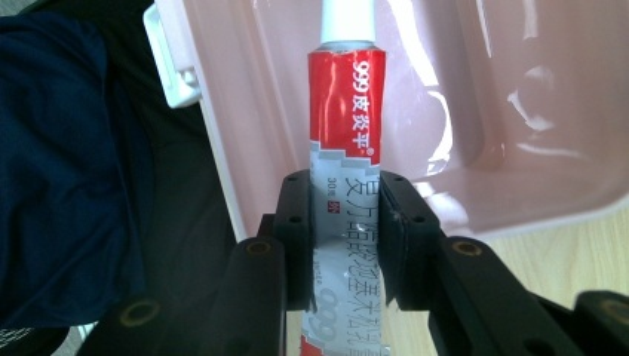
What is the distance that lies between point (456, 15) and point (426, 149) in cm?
9.5

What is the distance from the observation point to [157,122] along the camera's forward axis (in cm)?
33.4

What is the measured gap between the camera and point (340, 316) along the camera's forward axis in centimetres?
9.8

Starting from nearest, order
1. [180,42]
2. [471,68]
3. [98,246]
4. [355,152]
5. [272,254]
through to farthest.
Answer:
1. [272,254]
2. [355,152]
3. [180,42]
4. [471,68]
5. [98,246]

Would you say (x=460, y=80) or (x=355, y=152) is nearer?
(x=355, y=152)

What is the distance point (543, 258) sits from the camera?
24.5 centimetres

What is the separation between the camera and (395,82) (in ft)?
0.777

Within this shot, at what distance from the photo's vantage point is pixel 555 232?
24.2 cm

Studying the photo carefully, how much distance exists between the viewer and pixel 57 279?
0.306 metres

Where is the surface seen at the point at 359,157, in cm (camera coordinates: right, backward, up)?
(1.3, -9.1, 0.6)

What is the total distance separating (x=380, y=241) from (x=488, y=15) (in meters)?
0.212

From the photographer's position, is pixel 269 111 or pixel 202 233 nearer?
pixel 269 111

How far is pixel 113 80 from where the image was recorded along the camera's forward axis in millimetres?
325

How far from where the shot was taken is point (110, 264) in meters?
0.321

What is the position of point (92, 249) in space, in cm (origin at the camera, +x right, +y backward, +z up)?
(-21.4, -31.0, -6.9)

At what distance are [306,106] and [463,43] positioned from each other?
0.120 meters

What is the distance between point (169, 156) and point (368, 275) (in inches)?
11.59

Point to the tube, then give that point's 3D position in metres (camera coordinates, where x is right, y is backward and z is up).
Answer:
[344, 111], at (0.009, -0.088, 0.018)
